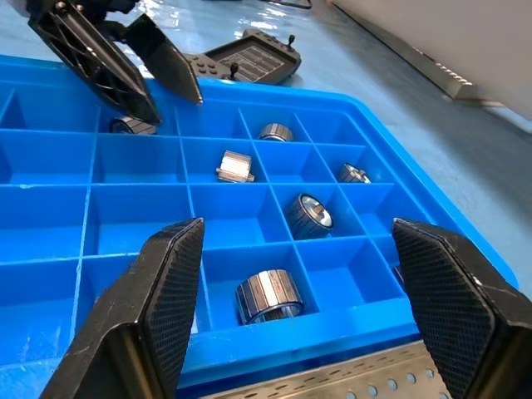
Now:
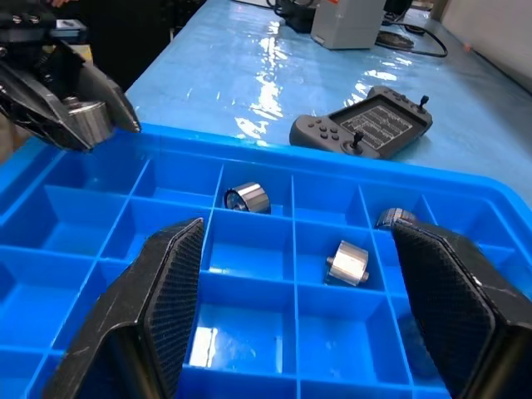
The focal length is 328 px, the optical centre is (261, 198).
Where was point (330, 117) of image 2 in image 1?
[207, 55]
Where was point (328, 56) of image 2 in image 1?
[202, 5]
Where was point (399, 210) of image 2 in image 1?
[275, 125]
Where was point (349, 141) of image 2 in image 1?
[227, 74]
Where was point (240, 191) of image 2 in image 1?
[124, 119]
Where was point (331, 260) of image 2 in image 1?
[220, 169]
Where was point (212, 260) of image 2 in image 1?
[106, 187]
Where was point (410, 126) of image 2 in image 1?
[282, 63]
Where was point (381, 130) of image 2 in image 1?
[256, 66]
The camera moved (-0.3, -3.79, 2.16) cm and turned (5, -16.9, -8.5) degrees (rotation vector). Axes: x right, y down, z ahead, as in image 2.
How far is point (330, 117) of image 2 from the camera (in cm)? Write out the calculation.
Same point in image 1: (207, 55)
Lens distortion: small
With the camera's turn undone = (207, 55) rotated by (-5, 16.9, 8.5) degrees = (323, 88)
Disparity in y = 88 − 117 = -29 px
Pixels from centre = 88 − 198 = -110 px
Depth = (focal length × move down − pixels from centre × move ahead) ÷ disparity = (328 × (-3.79) − (-110) × 2.16) ÷ (-29) = (-1243.12 − (-237.6)) ÷ (-29) = -1005.52 ÷ (-29) = 34.7 cm
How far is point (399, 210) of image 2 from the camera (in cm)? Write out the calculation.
Same point in image 1: (275, 125)
Lens distortion: small
With the camera's turn undone = (275, 125) rotated by (-5, 16.9, 8.5) degrees = (384, 161)
Disparity in y = 161 − 210 = -49 px
Pixels from centre = 161 − 198 = -37 px
Depth = (focal length × move down − pixels from centre × move ahead) ÷ disparity = (328 × (-3.79) − (-37) × 2.16) ÷ (-49) = (-1243.12 − (-79.92)) ÷ (-49) = -1163.2 ÷ (-49) = 23.7 cm
